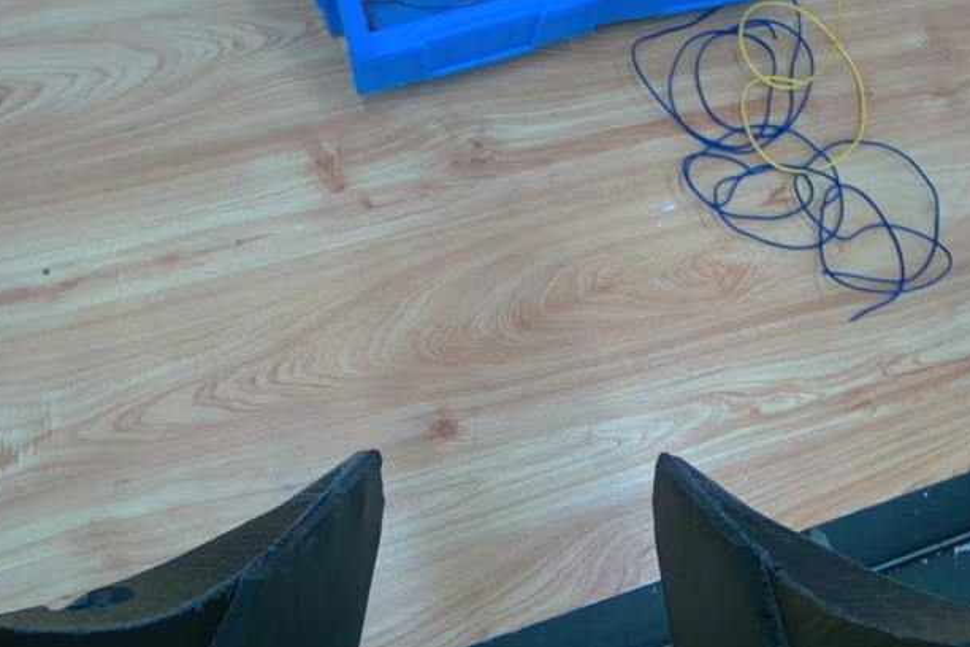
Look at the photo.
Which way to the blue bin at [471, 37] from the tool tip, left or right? Left
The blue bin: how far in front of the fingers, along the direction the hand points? 31.6 centimetres
